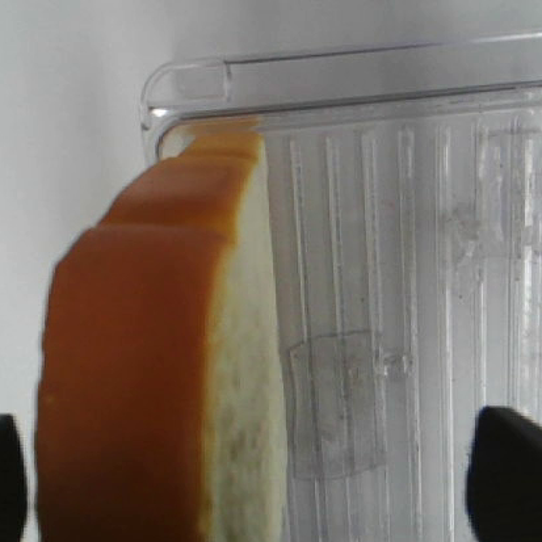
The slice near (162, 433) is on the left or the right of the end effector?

Looks like left.

